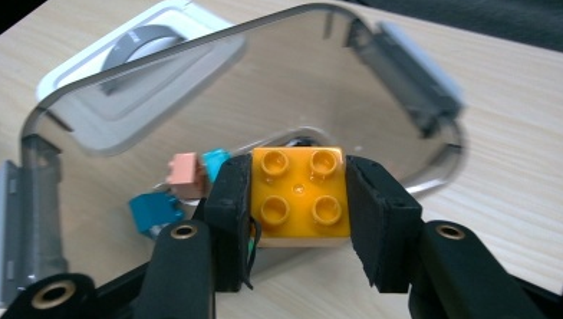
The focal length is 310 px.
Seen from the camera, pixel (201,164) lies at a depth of 30 cm.
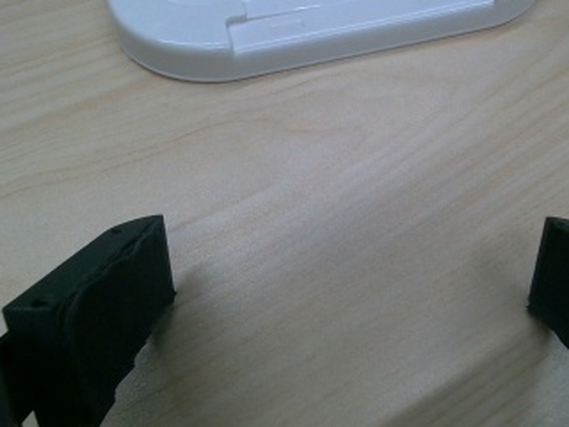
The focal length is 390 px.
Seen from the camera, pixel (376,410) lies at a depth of 9 cm.
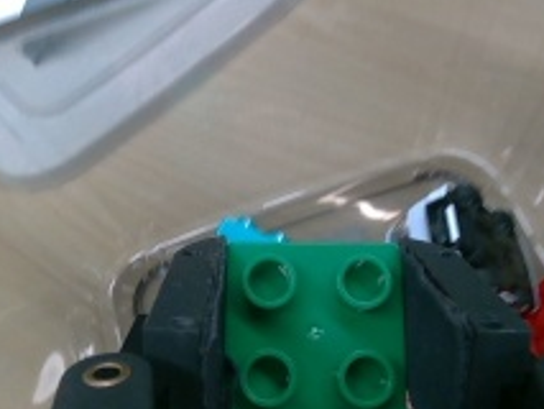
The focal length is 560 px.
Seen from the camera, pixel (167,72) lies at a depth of 20 cm.
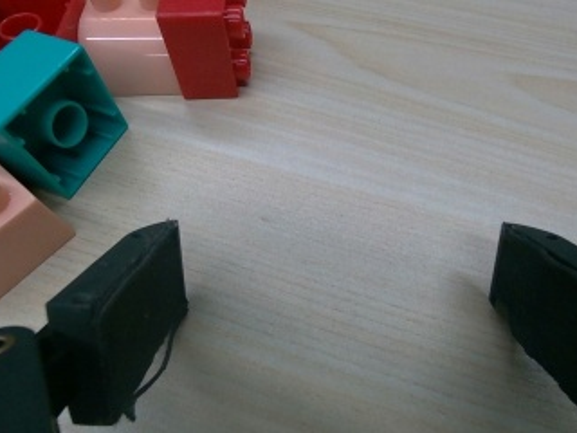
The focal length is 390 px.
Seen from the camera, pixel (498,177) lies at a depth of 12 cm.
